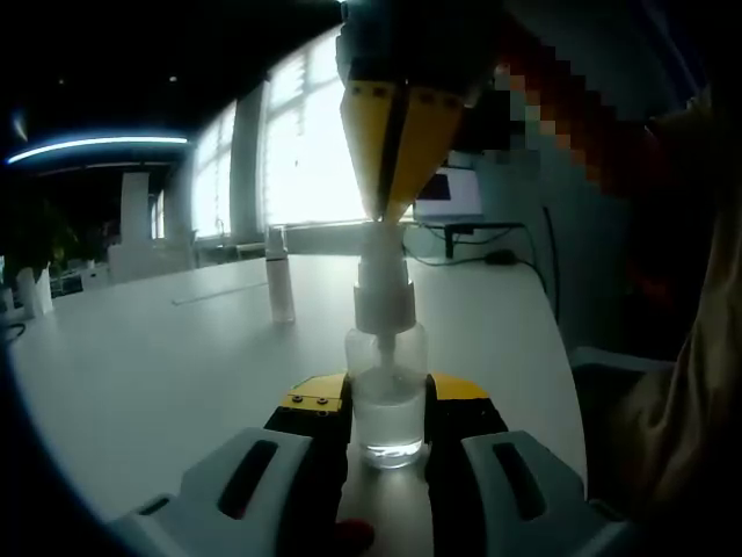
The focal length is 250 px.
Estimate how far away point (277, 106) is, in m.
1.823
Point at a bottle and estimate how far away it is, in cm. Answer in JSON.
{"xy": [387, 341], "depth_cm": 8.3}
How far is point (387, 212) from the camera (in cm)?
8.4
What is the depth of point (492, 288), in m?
0.396
